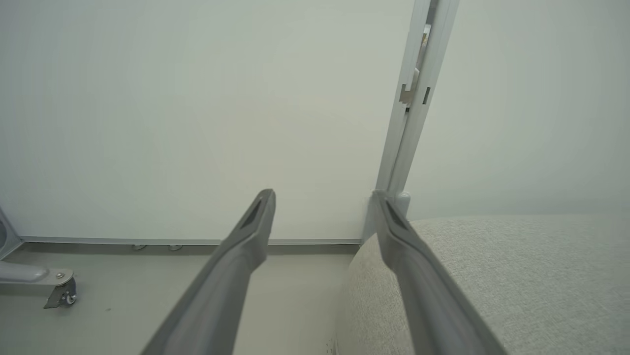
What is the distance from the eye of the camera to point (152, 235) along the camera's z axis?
0.576 m

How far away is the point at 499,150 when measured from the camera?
1.791 feet

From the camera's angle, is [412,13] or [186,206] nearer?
[412,13]

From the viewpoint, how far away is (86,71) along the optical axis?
1.305ft

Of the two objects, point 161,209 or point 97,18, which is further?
point 161,209

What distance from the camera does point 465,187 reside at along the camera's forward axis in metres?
0.587

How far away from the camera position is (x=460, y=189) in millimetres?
589

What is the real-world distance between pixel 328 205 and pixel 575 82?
1.963 ft

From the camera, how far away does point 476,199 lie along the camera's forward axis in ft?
1.992

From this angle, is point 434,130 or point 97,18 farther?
point 434,130

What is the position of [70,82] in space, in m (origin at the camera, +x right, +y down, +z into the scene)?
(-0.437, -0.168, 0.402)

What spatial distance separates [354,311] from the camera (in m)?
0.299

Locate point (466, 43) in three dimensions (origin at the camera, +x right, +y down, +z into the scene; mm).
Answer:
(283, -250, 437)

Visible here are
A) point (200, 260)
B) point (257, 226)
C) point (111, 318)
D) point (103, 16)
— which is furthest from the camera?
point (200, 260)

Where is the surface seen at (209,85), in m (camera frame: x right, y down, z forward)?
(-0.192, -0.167, 0.433)

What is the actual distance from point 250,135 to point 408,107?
0.329 m

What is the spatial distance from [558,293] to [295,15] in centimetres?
49.8

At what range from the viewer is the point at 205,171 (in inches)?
20.18

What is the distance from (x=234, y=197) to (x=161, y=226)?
0.195 m

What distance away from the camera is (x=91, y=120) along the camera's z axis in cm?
43.7

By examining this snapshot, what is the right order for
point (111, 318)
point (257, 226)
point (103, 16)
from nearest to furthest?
point (257, 226) → point (103, 16) → point (111, 318)

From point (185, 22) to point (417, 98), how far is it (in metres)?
0.442

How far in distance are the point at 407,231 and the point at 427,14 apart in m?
0.483
